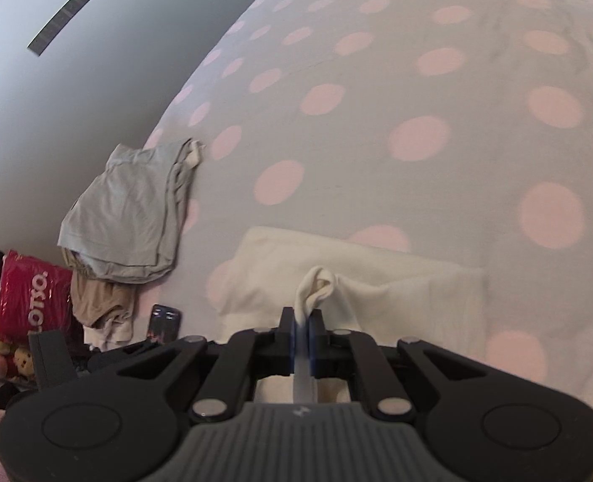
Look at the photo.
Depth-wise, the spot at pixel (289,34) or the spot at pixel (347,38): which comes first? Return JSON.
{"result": "spot at pixel (347,38)"}
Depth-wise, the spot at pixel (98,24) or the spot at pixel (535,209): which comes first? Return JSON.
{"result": "spot at pixel (535,209)"}
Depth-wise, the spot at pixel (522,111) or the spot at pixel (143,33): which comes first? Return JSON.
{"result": "spot at pixel (522,111)"}
